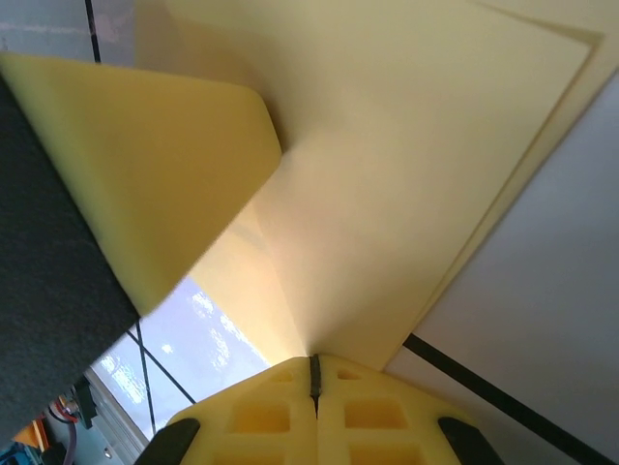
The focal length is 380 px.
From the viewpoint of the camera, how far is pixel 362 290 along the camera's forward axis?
0.247 feet

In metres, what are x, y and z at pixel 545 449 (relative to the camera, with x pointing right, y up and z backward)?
(0.038, -0.034, -0.061)

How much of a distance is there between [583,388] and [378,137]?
4.8 cm

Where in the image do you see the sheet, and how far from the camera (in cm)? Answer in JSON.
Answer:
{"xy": [406, 174], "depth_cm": 6.0}

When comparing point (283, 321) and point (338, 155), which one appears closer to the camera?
point (338, 155)

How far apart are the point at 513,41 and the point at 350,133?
0.027m

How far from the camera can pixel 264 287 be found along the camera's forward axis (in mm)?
97

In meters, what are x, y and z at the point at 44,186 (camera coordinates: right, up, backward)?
(-0.031, 0.006, -0.044)

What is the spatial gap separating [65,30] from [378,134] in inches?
4.56

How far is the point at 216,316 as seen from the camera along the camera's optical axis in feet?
0.394

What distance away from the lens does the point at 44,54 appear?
13.6 cm

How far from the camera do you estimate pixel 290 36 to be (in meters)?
0.065

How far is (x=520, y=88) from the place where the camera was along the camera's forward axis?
46mm

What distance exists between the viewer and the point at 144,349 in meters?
0.181

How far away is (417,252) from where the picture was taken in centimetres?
6.4

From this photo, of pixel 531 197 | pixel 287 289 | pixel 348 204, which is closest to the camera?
pixel 531 197

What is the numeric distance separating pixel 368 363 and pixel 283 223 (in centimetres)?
3.5
